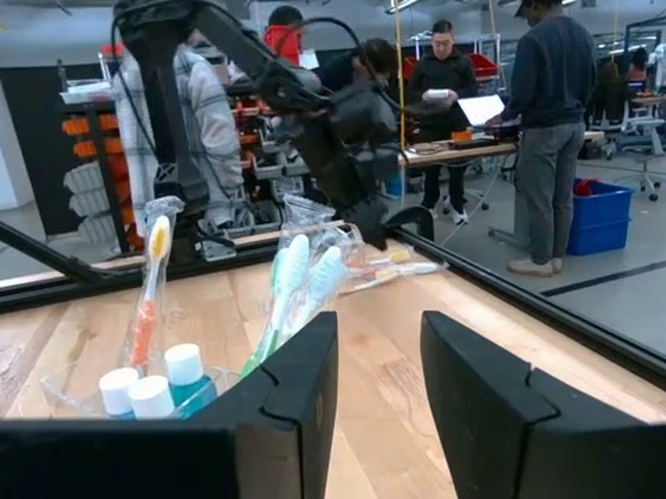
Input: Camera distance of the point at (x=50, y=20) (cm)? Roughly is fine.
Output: Around 428 centimetres.
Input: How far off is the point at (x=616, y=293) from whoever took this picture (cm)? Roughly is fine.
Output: Around 226 centimetres.
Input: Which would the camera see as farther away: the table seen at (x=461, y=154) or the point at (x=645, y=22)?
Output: The point at (x=645, y=22).
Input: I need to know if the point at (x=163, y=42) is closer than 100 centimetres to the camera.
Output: Yes.
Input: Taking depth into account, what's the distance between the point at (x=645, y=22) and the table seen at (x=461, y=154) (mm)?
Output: Around 3507 millimetres.
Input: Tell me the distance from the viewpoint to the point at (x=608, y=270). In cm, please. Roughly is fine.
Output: Around 251 centimetres.
